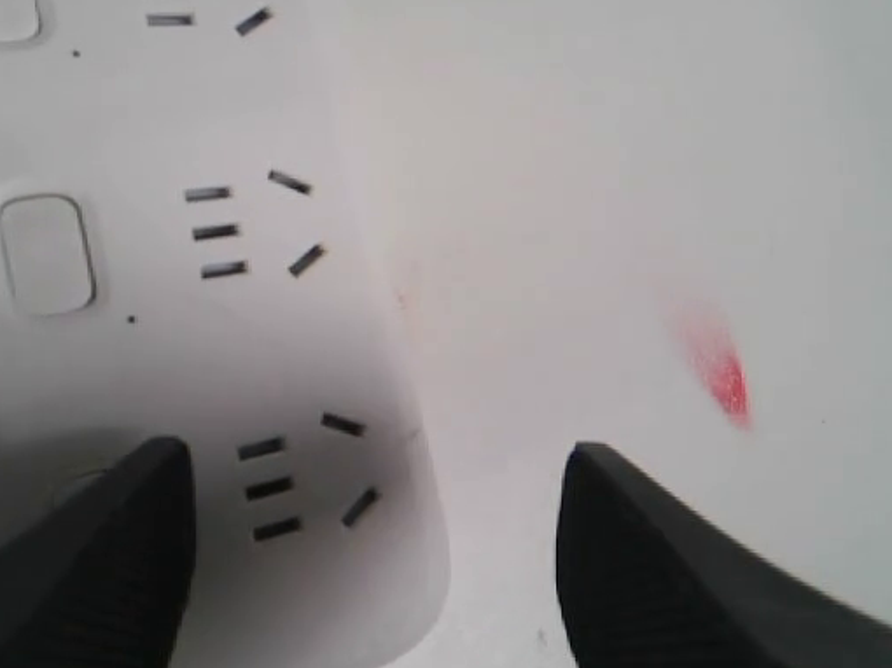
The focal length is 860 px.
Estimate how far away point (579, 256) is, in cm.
19.9
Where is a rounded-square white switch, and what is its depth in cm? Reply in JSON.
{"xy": [42, 228], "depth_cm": 12.5}
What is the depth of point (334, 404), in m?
0.14
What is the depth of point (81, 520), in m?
0.09
